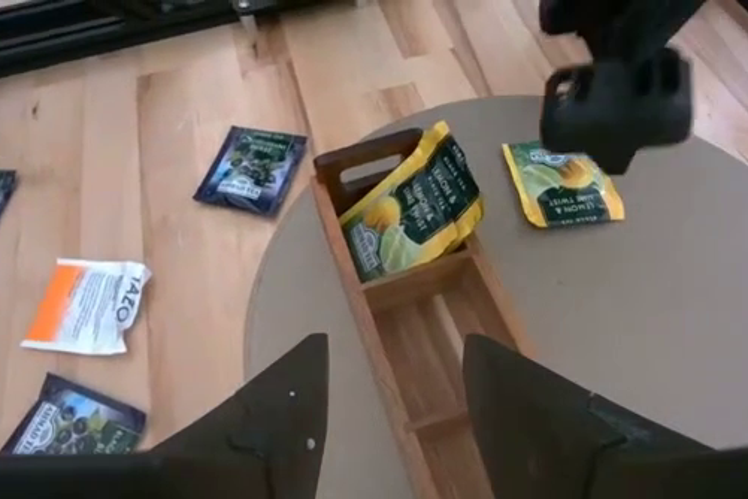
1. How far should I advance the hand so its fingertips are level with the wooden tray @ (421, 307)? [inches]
7.0 in
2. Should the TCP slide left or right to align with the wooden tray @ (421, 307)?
Right
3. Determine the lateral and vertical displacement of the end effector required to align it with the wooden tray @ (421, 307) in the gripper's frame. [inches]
Right by 1.2 in, down by 2.8 in
